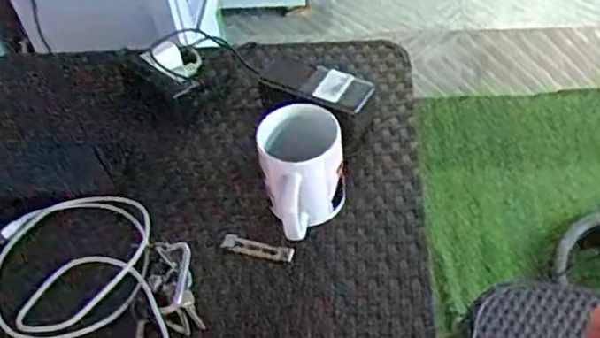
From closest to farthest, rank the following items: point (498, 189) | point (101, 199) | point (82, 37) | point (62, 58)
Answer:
point (101, 199) < point (62, 58) < point (82, 37) < point (498, 189)

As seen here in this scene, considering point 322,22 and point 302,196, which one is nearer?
point 302,196

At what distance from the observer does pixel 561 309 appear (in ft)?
2.78

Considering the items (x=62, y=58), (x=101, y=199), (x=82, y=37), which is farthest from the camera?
(x=82, y=37)

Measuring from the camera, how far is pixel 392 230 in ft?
2.12

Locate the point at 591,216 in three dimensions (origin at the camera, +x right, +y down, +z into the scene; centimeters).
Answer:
(65.5, 10.6, 144.3)

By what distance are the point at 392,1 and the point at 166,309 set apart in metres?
1.16

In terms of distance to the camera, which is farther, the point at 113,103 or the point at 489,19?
the point at 489,19

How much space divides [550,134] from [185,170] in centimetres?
119.7

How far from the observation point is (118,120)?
0.73 m

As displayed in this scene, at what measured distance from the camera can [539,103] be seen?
167.5cm

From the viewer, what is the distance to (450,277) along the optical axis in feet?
4.48

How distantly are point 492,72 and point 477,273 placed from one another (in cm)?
55.7

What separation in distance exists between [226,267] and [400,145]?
24.2cm

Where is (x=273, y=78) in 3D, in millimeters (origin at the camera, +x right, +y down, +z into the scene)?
(-31, -106, 748)

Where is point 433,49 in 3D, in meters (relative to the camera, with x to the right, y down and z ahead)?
(0.337, -0.304, 1.627)

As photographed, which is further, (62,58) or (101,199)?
(62,58)

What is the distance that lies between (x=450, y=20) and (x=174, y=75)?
3.350ft

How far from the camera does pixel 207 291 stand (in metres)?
0.60

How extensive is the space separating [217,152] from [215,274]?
165 mm

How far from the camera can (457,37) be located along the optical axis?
1606 millimetres

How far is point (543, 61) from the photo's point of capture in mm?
1614

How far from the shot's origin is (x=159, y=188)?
2.279 feet
